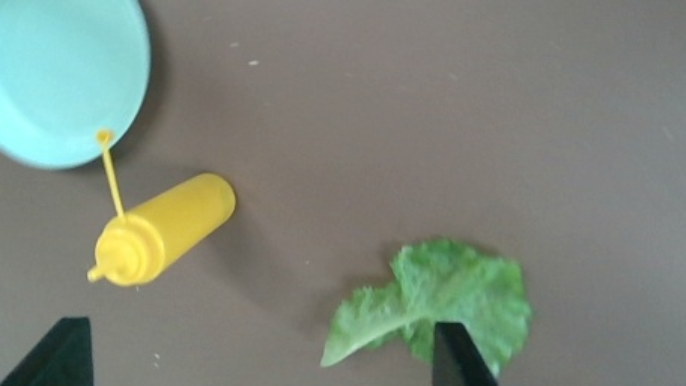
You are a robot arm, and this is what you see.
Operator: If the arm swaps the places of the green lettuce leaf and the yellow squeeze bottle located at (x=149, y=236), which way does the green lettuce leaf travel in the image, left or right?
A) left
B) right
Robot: A
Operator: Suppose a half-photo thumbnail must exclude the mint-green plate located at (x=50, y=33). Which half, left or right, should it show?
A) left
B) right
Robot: B
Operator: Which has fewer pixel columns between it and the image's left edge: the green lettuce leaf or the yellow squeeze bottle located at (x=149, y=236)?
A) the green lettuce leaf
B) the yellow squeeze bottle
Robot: B
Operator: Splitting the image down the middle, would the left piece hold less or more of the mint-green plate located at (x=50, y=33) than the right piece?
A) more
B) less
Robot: A
